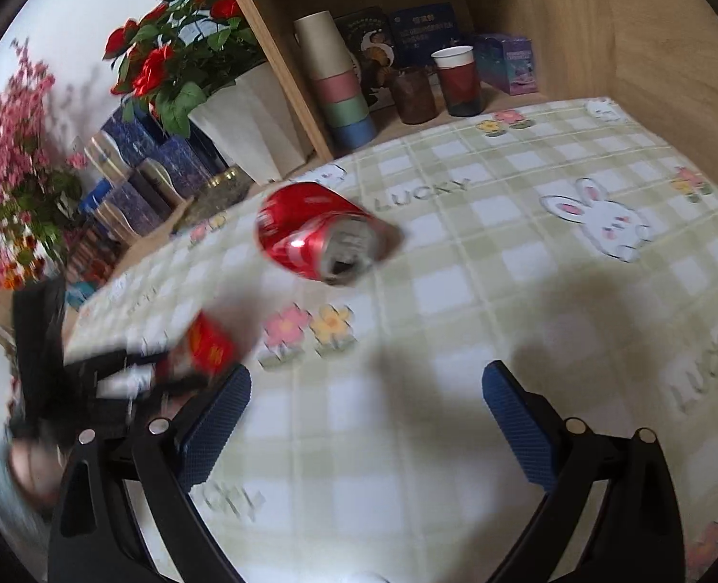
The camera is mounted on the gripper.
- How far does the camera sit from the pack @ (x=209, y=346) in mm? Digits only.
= 196
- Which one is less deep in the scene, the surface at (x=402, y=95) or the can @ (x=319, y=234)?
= can @ (x=319, y=234)
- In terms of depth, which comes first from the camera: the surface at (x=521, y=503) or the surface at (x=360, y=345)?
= surface at (x=521, y=503)
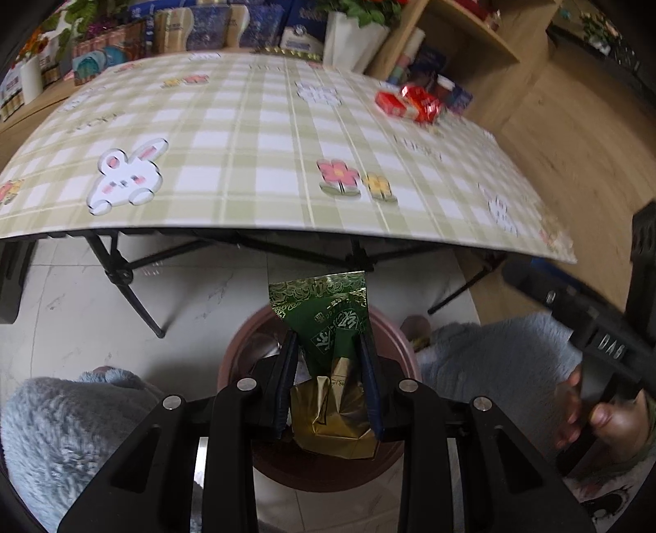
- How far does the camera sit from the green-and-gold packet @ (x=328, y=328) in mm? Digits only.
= 118
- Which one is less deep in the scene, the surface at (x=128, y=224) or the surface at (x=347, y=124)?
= surface at (x=128, y=224)
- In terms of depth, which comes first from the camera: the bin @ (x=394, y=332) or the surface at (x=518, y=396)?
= surface at (x=518, y=396)
